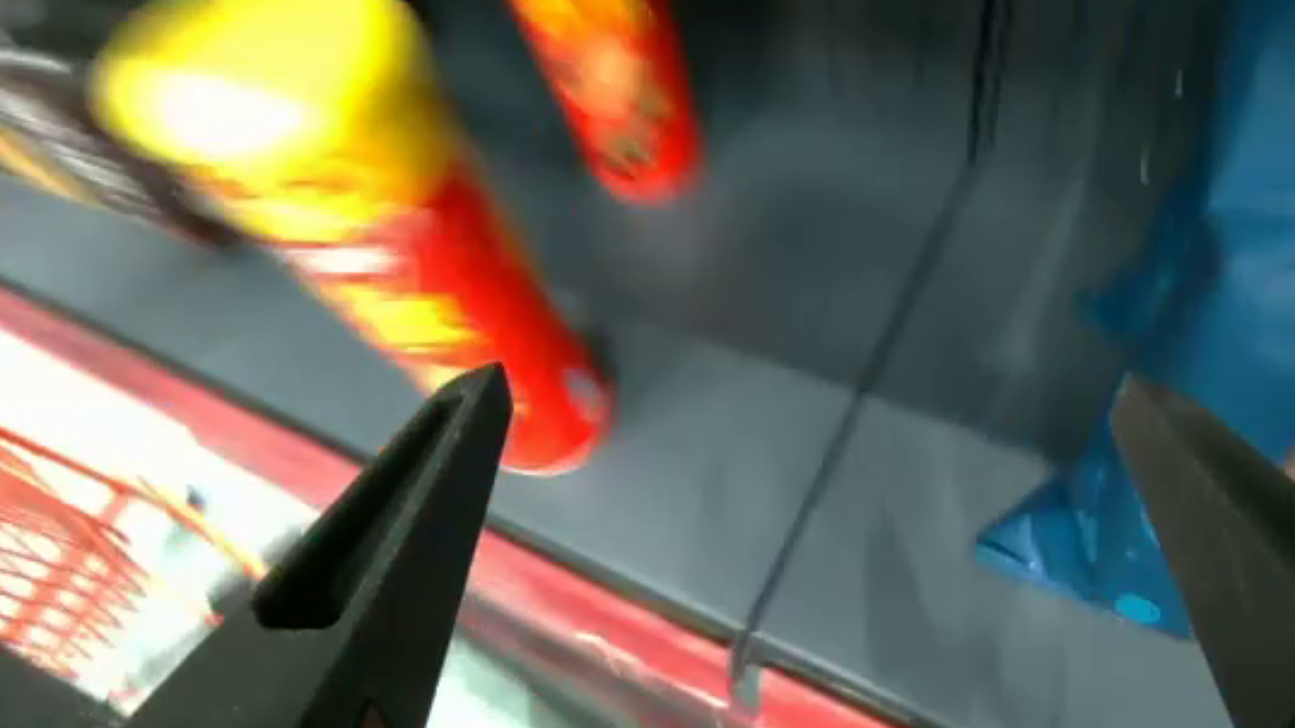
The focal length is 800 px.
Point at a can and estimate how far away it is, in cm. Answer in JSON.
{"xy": [601, 32], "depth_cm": 35.2}
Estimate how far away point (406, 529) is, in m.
0.09
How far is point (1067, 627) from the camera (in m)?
0.31
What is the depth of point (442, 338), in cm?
27.3
